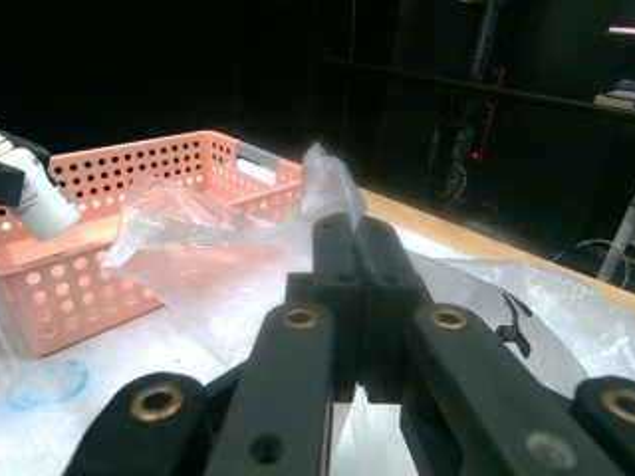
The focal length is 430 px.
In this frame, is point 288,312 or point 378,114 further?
point 378,114

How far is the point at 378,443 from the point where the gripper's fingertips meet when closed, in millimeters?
190

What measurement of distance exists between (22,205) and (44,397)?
13.0cm

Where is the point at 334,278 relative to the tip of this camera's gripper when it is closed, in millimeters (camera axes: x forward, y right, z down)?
(-30, -5, 1)

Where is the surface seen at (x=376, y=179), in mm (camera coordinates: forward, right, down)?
(1579, 214, -214)

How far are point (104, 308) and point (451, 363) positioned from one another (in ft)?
1.066

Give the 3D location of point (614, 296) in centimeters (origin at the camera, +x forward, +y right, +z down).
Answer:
(45.0, 31.1, 6.1)

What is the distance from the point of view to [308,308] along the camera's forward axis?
0.247ft

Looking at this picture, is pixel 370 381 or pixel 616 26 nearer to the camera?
pixel 370 381

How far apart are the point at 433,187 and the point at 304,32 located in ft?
2.865

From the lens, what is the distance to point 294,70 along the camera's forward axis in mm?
1523

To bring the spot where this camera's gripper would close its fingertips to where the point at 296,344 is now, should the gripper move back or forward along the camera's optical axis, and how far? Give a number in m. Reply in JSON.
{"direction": "back", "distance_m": 0.046}

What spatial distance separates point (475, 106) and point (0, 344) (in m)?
2.015

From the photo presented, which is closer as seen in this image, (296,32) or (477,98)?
(477,98)

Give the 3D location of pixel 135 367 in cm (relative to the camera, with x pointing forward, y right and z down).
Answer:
(30.9, -13.1, 9.4)

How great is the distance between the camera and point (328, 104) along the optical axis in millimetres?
1571

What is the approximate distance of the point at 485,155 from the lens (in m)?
2.019

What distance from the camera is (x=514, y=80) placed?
1856 mm

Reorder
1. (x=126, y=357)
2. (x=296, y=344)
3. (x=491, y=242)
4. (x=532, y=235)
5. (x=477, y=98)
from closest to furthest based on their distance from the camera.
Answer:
(x=296, y=344) → (x=126, y=357) → (x=491, y=242) → (x=477, y=98) → (x=532, y=235)

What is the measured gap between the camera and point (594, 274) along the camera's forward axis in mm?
1621

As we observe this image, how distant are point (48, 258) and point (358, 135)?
1374 millimetres

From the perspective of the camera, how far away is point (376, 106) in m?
1.463

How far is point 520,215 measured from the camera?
190.0cm

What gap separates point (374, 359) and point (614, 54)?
1.942 meters

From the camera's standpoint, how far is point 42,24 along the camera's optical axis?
35.38 inches

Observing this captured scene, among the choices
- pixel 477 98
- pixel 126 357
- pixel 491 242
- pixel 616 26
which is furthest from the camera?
pixel 616 26

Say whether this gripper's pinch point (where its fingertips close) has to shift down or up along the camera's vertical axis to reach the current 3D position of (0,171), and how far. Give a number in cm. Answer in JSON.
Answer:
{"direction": "up", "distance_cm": 4.2}
